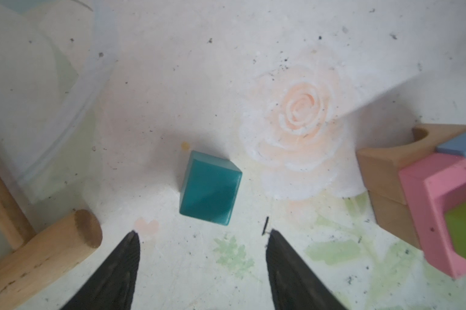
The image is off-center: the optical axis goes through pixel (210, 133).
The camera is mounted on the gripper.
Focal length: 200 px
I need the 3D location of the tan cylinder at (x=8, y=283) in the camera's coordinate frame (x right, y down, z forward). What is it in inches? (-4.1, 3.1, 4.3)
